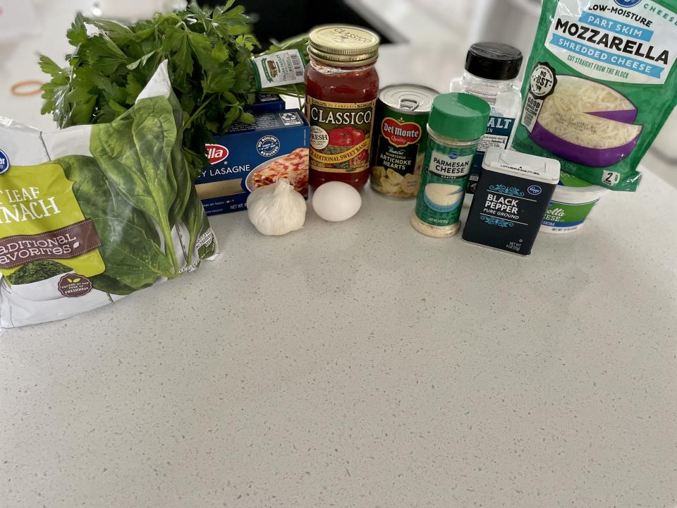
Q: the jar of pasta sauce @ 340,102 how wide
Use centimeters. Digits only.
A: 6.8
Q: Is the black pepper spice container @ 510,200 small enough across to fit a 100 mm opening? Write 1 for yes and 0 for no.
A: 1
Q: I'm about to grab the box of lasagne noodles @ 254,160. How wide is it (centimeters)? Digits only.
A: 13.3
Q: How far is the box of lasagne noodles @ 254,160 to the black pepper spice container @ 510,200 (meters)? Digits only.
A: 0.261
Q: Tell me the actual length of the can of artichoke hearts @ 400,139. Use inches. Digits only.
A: 4.7
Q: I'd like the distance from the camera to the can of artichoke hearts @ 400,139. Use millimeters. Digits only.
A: 773
